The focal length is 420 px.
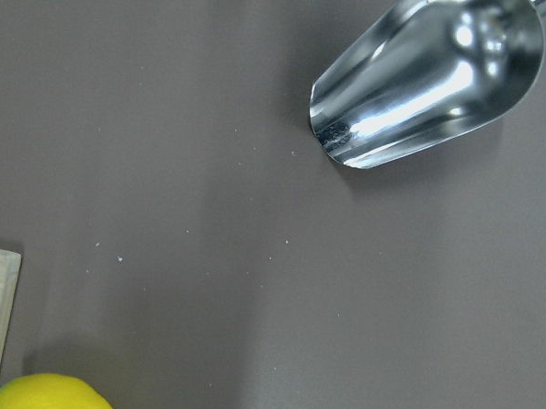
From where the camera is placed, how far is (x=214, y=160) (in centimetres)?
30.6

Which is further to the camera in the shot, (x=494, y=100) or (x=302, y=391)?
(x=302, y=391)

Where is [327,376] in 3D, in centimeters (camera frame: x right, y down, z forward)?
(3.8, 11.9, 29.5)

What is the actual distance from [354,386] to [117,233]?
0.651 feet

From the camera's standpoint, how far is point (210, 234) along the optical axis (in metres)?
0.30

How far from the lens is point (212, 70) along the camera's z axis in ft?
1.02

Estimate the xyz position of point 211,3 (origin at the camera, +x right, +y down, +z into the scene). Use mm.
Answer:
(-45, -149, 314)

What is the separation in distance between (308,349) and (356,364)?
1.35 inches

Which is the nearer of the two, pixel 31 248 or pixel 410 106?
pixel 410 106

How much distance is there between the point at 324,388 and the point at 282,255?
96 mm

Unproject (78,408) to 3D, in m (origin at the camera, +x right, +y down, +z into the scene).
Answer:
(-0.118, 0.124, 0.256)

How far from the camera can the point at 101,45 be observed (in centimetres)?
31.4

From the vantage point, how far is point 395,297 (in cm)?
29.7

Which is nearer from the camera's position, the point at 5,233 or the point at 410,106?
the point at 410,106

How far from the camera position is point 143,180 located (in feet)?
1.01

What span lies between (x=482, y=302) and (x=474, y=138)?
0.12 meters

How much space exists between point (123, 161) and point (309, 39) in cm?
16.1

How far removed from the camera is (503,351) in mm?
292

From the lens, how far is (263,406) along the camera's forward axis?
0.967 feet

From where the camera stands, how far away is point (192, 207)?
305 mm

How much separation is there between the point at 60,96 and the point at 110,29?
0.203 ft
